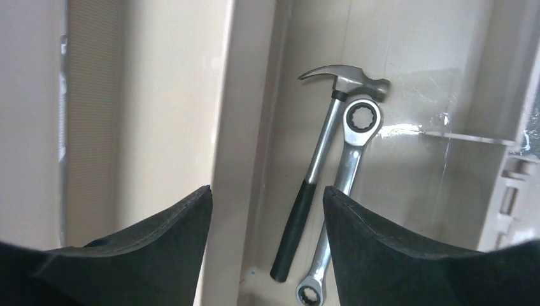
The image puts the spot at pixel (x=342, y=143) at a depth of 11 in.
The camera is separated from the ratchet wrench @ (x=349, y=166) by 11 in.
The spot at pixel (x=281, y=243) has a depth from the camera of 13 in.
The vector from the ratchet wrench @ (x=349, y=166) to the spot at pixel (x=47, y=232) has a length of 10 in.
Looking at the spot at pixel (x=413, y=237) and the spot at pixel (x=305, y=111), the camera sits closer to the spot at pixel (x=413, y=237).
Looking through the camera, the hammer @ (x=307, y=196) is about 12 in away.
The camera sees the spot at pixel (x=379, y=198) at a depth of 11 in.
